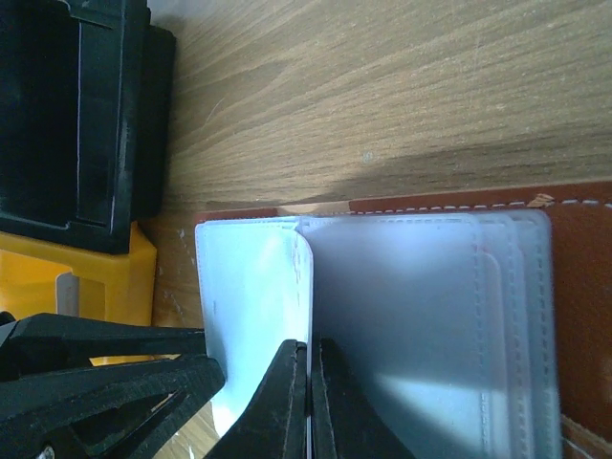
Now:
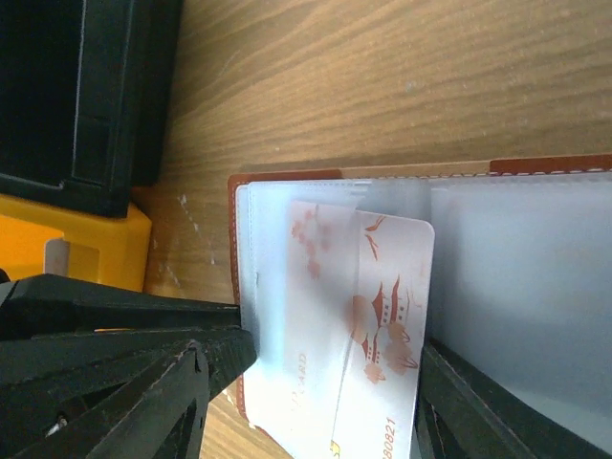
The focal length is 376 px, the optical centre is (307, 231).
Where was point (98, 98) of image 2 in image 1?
[96, 146]
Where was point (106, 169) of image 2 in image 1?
[107, 211]
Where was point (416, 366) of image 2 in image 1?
moved
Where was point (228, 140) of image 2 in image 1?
[216, 183]
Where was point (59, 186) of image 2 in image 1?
[65, 227]
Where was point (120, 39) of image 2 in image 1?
[113, 92]
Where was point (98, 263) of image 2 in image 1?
[104, 295]
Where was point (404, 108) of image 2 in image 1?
[363, 178]
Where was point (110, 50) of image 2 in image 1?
[104, 102]
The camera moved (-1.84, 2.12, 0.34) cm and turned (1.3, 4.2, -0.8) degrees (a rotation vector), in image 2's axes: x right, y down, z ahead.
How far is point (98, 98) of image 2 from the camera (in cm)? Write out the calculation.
Same point in image 1: (96, 146)
Lens distortion: small
Corrected for the turn = (96, 146) rotated by (-1.3, -4.2, 0.8) degrees = (61, 148)
Shift in y = 148 - 98 = 50 px
Pixels from centre = 148 - 231 = -83 px
Depth = (focal length · move down - pixels from centre · move ahead) / shift = (376 · 2.12 - (-83) · 0.34) / 50 = (797.12 - (-28.22)) / 50 = 825.34 / 50 = 16.5 cm
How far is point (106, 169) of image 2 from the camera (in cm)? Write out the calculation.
Same point in image 1: (107, 211)
Lens distortion: small
Corrected for the turn = (107, 211) rotated by (-1.3, -4.2, 0.8) degrees = (71, 216)
Shift in y = 216 - 169 = 47 px
Pixels from centre = 216 - 231 = -15 px
Depth = (focal length · move down - pixels from centre · move ahead) / shift = (376 · 2.12 - (-15) · 0.34) / 47 = (797.12 - (-5.1)) / 47 = 802.22 / 47 = 17.1 cm
